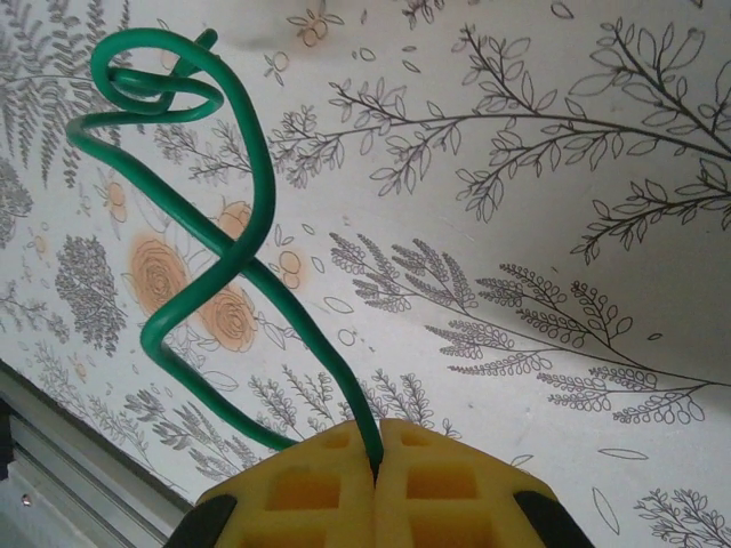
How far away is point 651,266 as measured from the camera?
0.10 m

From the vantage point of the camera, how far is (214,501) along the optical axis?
0.06m

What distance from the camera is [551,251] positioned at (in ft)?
0.36

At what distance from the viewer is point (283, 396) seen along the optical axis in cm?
17.1

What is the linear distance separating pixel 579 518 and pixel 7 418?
375mm

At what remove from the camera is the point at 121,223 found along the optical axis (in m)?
0.20

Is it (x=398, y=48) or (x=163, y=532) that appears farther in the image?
(x=163, y=532)

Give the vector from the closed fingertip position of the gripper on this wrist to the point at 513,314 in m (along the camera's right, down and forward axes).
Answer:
(0.038, -0.025, 0.026)

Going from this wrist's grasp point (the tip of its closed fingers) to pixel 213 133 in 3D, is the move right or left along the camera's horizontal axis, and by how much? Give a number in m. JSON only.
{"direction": "left", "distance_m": 0.056}

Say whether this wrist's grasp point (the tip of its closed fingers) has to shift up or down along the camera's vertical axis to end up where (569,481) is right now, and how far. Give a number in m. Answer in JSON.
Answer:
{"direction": "down", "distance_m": 0.022}

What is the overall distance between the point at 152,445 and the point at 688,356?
234 millimetres

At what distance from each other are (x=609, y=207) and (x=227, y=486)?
0.320 feet

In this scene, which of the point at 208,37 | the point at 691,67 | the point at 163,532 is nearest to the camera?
the point at 691,67

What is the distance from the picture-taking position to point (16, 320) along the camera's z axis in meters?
0.27

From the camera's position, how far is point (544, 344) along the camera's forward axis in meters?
0.12

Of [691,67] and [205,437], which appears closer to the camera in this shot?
[691,67]

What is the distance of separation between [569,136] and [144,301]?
184 millimetres

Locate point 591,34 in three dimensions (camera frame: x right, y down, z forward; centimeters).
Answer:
(4.9, -5.2, 9.7)

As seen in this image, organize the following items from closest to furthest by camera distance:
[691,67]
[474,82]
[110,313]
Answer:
[691,67] < [474,82] < [110,313]

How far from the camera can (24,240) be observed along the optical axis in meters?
0.24

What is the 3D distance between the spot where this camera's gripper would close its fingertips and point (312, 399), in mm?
74

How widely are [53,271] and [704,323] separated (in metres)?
0.28

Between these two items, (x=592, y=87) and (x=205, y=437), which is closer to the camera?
(x=592, y=87)

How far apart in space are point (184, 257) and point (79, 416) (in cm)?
15.4

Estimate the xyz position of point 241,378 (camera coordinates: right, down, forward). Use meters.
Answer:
(-0.052, 0.042, 0.180)

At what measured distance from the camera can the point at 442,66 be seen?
4.49 inches

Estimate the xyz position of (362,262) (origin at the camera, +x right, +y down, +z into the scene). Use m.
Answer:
(-0.002, -0.004, 0.139)
